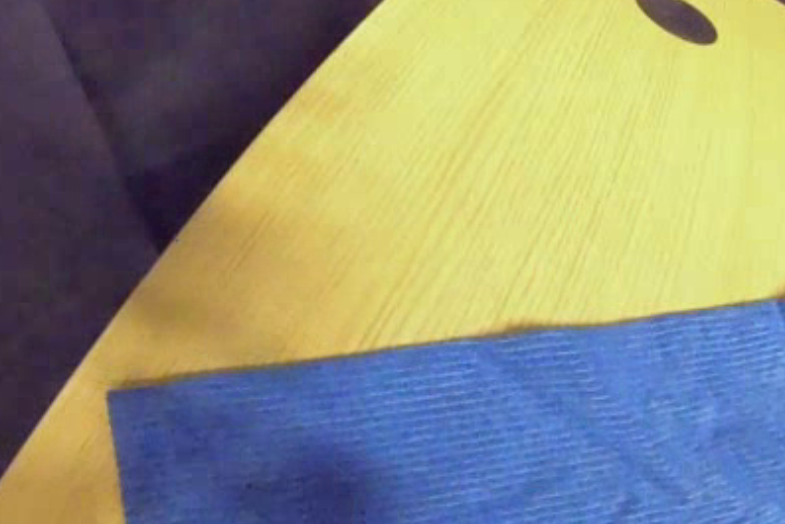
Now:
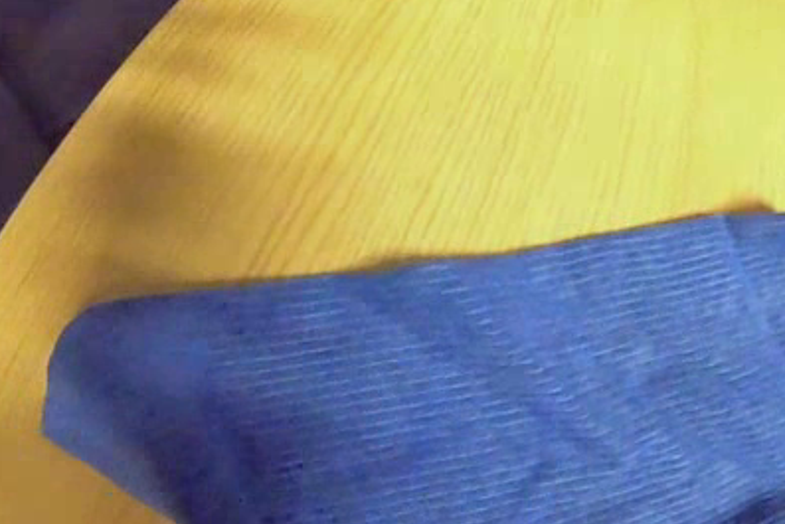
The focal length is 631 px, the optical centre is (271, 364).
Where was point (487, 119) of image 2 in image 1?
[574, 205]
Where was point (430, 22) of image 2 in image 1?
[526, 112]
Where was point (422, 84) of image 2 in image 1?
[519, 169]
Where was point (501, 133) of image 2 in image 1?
[585, 218]
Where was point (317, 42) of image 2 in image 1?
[429, 124]
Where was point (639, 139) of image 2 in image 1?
[701, 228]
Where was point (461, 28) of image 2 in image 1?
[553, 119]
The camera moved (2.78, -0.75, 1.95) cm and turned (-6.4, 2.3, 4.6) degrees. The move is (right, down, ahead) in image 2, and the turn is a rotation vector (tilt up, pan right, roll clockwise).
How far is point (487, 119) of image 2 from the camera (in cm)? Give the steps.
Same point in image 1: (574, 205)
Lens distortion: too large to triangulate
Estimated depth ≈ 19.7 cm
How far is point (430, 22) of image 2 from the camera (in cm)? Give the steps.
Same point in image 1: (526, 112)
Lens distortion: too large to triangulate
Estimated depth ≈ 20.6 cm
